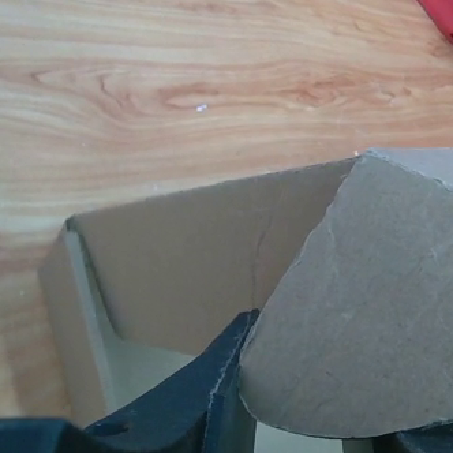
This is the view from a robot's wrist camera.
**how far the pale cardboard near (423, 283) from gripper fingers**
Approximately 68 millimetres.

